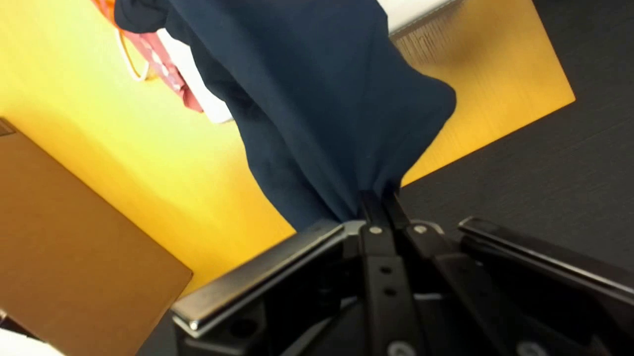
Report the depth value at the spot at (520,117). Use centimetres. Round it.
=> The spot at (520,117) sits about 55 cm away.
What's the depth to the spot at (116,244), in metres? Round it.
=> That's 0.64 m.
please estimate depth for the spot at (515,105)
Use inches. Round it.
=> That's 21 in.
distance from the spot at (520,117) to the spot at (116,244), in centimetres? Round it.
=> Roughly 70 cm.
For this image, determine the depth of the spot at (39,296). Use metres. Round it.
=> I'd estimate 0.51 m.
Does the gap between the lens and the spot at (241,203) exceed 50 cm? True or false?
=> true
